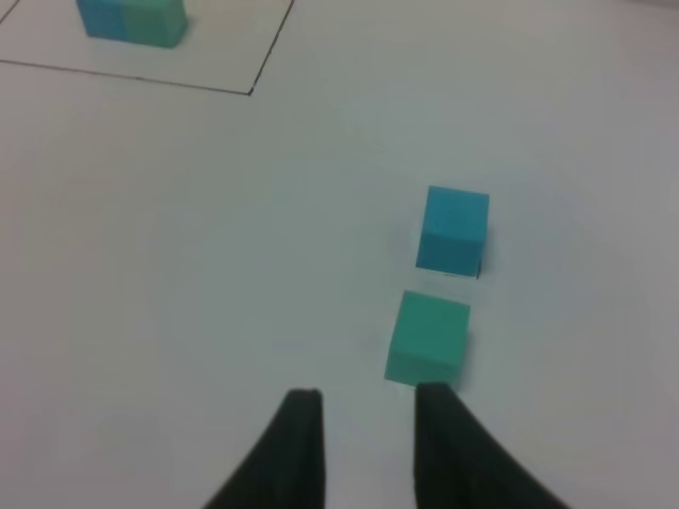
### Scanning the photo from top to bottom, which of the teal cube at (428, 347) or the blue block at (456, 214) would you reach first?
the blue block

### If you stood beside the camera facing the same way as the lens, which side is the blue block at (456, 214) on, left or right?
right

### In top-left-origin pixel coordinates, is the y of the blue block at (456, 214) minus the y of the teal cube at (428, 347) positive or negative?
negative

